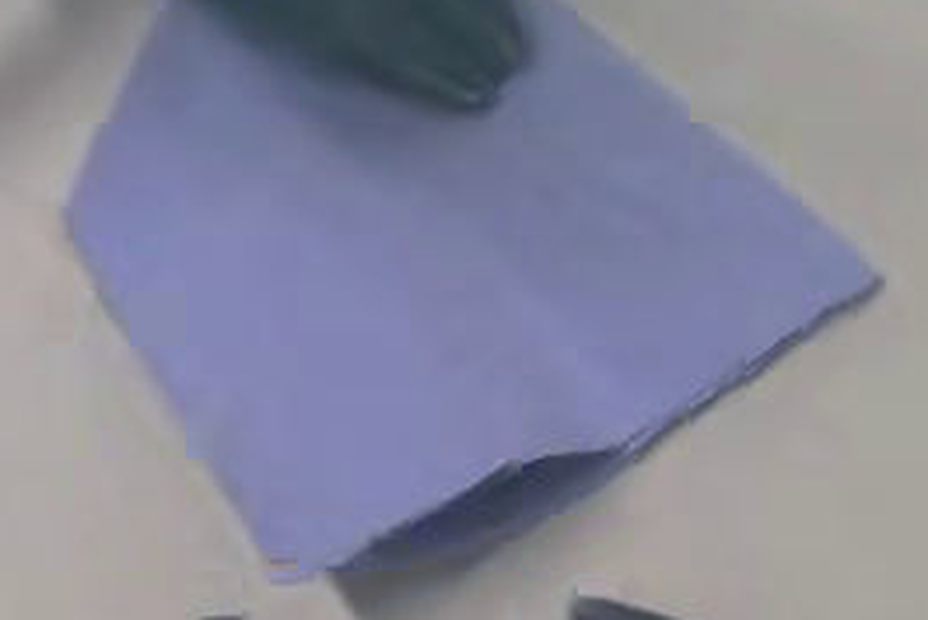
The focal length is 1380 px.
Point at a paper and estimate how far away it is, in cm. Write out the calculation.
Location: (411, 320)
Edges: (167, 394), (631, 67)
Span in the image = √((631 - 167)² + (394 - 67)²) = 568 px
Physical span ≈ 6.9 cm
Depth = focal length × physical span / span in the image = 1380 × 6.9 / 568 = 16.8 cm
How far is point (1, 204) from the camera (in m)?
0.21
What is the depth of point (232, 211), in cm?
17.6
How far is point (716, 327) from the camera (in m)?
0.14
